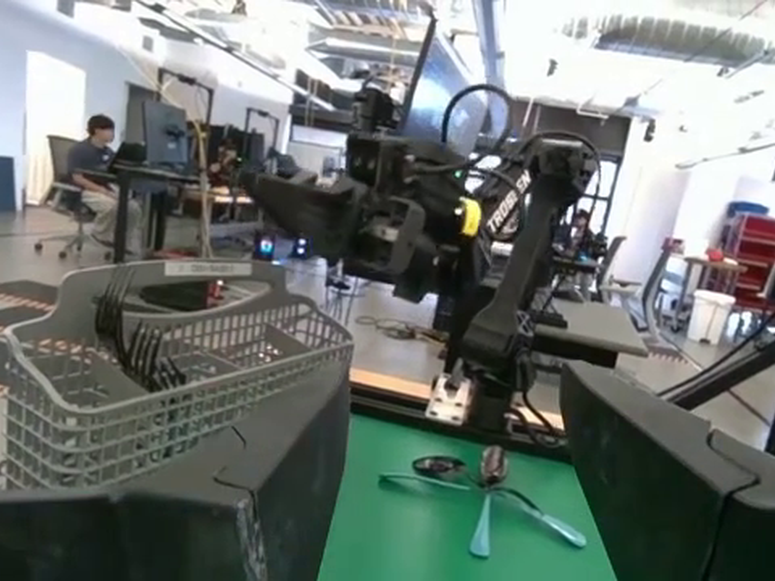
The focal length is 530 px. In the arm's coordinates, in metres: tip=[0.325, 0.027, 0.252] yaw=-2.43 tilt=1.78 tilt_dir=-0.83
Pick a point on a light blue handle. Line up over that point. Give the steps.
Light blue handle: at (480, 541)
Going straight down, the gripper lands: below the image
Gap right in the image ≈ 0.085 m
Gap up in the image ≈ 0.337 m
Image right, in the arm's axes = (cos(yaw), sin(yaw)) = (cos(-2.43), sin(-2.43)) = (-0.757, -0.653)
Image up, in the arm's axes = (-sin(yaw), cos(yaw)) = (0.653, -0.757)
Move = gap right × image right + gap up × image up = 0.085 × (-0.757, -0.653) + 0.337 × (0.653, -0.757) = (0.156, -0.311) m
New position = tip + move = (0.325, 0.027) + (0.156, -0.311) = (0.481, -0.284) m
Distance to move = √(0.156² + (-0.311)²) = 0.348 m
Lined up already (within 0.02 m)? 0.348 ≥ 0.02, so no
